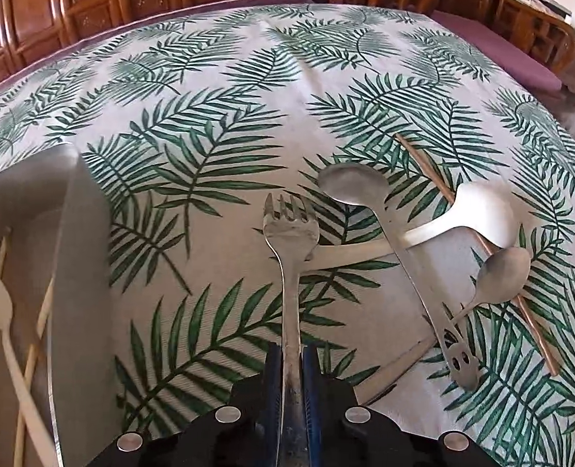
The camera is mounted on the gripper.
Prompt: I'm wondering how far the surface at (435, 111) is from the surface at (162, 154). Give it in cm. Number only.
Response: 24.0

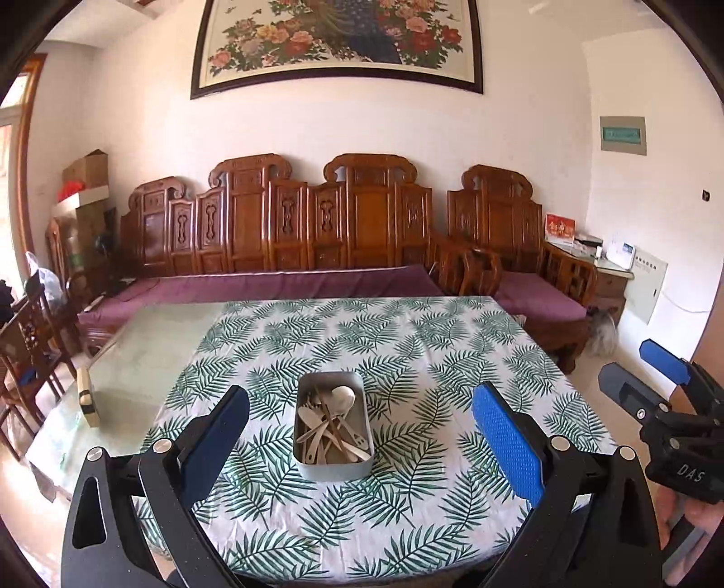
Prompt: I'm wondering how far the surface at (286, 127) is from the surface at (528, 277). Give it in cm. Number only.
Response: 167.5

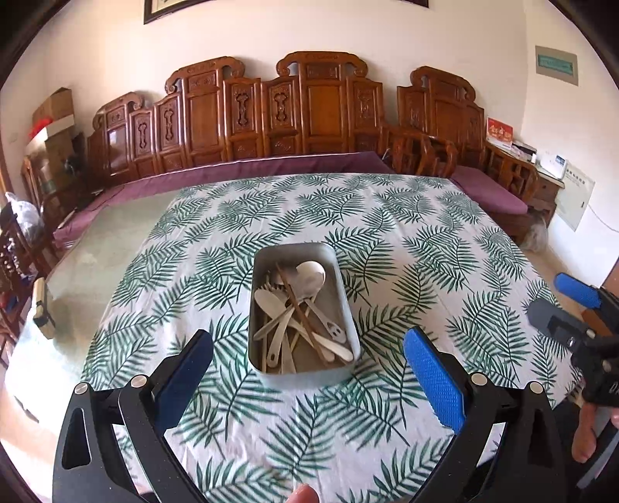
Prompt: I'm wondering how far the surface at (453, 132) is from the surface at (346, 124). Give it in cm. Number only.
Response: 73.9

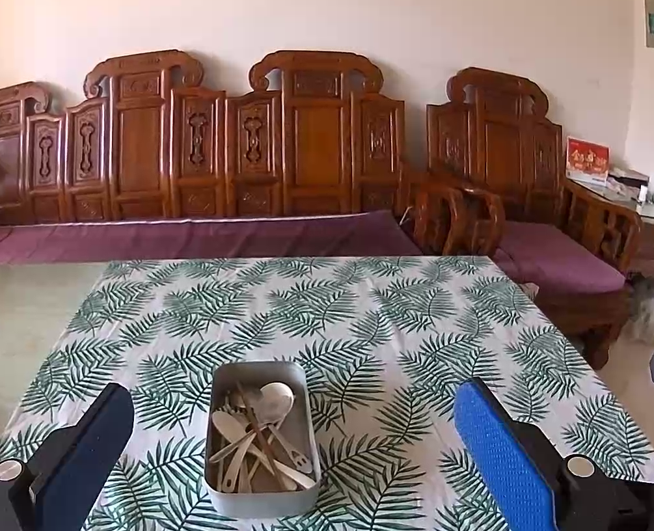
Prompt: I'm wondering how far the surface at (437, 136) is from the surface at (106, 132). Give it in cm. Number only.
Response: 134.9

